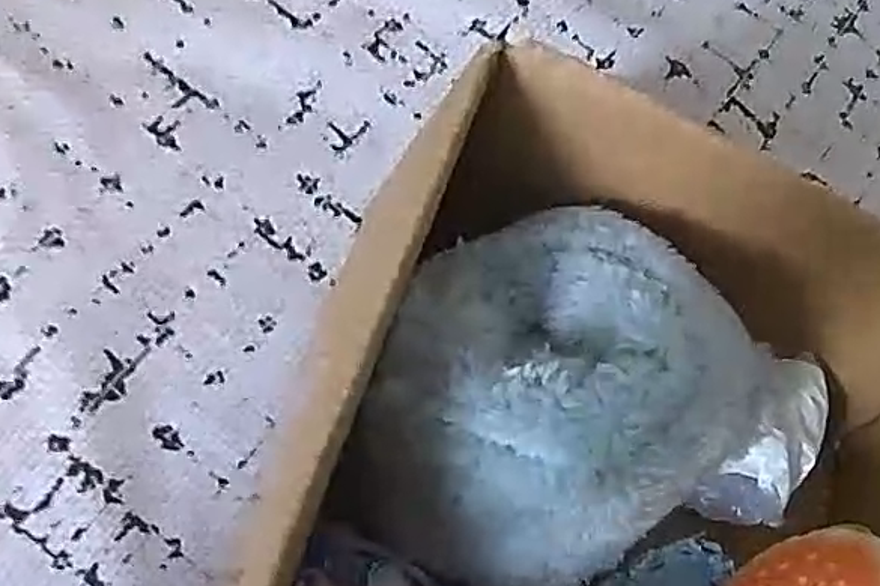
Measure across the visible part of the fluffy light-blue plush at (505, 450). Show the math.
True size: about 9.0 cm
Edges: (407, 558), (683, 255)
Size in the image = sqrt((683 - 407)^2 + (558 - 255)^2) = 410 px
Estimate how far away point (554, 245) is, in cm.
24.4
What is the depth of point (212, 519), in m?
0.270
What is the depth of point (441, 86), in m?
0.337
